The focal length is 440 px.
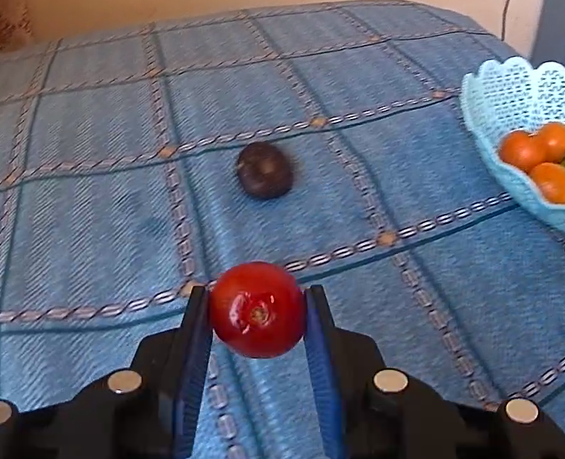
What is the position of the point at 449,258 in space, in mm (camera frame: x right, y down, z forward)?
(107, 20, 266)

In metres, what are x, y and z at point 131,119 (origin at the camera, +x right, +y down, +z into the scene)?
(-0.129, -0.093, 0.349)

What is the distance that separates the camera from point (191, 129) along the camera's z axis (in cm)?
34.1

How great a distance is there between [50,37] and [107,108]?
34.33 inches

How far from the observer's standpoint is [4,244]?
0.815 feet

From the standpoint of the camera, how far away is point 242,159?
0.947 feet

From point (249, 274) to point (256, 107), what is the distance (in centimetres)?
27.3

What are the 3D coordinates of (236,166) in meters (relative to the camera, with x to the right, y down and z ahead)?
(-0.031, -0.042, 0.289)

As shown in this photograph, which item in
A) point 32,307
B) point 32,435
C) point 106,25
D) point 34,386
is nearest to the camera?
point 32,435

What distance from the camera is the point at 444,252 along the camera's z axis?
0.883 ft

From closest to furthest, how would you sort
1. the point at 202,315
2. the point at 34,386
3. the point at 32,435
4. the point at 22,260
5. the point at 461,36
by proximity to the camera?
the point at 32,435, the point at 202,315, the point at 34,386, the point at 22,260, the point at 461,36

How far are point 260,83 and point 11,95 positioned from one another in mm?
257

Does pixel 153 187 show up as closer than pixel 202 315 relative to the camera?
No

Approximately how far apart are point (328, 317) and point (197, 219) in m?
0.187

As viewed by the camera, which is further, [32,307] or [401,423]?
[32,307]

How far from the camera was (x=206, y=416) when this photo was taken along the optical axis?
0.643ft

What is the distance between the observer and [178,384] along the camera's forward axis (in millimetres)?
83

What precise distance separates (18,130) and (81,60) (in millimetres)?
142

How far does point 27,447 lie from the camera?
0.212 feet

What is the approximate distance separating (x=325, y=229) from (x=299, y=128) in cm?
11.0

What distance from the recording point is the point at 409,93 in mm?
386

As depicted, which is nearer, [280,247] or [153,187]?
[280,247]

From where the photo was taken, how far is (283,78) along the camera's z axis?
398 millimetres
